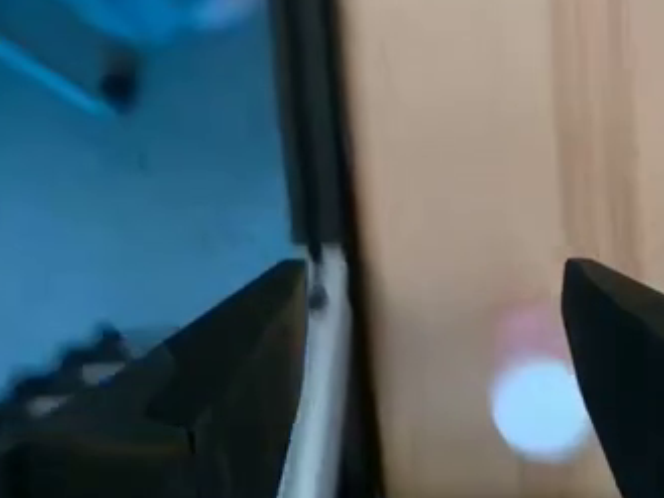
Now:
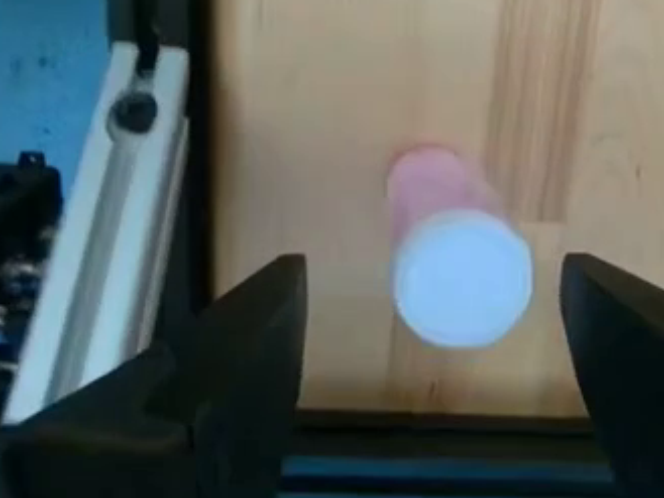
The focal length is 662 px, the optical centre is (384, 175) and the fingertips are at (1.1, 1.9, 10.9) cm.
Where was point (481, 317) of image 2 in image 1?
[559, 434]
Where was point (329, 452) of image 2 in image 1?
out of view
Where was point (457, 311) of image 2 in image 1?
[545, 424]
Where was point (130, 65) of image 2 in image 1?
[309, 266]
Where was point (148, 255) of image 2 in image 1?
[329, 424]
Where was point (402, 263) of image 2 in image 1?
[498, 398]
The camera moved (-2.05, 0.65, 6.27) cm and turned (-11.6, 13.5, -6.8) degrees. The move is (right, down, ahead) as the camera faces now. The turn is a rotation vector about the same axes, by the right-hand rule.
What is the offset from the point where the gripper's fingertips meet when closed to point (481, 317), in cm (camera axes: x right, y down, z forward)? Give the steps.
In image 1: (559, 434)
Lens distortion: small
With the camera's turn undone = (559, 434) rotated by (11.6, -13.5, 6.8) degrees = (372, 292)
Shift in x = 372 − 481 = -109 px
Pixels from centre = 372 − 384 = -12 px
Depth = (focal length × move right − pixels from centre × move ahead) / shift = (662 × (-2.05) − (-12) × 6.27) / (-109) = (-1357.1 − (-75.24)) / (-109) = -1281.86 / (-109) = 11.8 cm
Right of the camera = (x − centre x) × depth / focal length = (481 − 384) × 11.8 / 662 = 1.7 cm
Down from the camera = (y − centre y) × depth / focal length = (317 − 175) × 11.8 / 662 = 2.5 cm
From the fingertips = (right, down, depth) − fingertips = (1.7, 2.5, 11.8) − (1.1, 1.9, 10.9) = (0.6, 0.6, 0.9) cm
Between the fingers? yes
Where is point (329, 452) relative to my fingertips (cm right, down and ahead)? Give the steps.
In image 1: out of view, so can't triangulate
Depth ≈ 18.6 cm
Right of the camera = (x − centre x) × depth / focal length = (329 − 384) × 18.6 / 662 = -1.5 cm
Down from the camera = (y − centre y) × depth / focal length = (452 − 175) × 18.6 / 662 = 7.8 cm
From the fingertips = (right, down, depth) − fingertips = (-1.5, 7.8, 18.6) − (1.1, 1.9, 10.9) = (-2.6, 5.9, 7.7) cm
Between the fingers? no
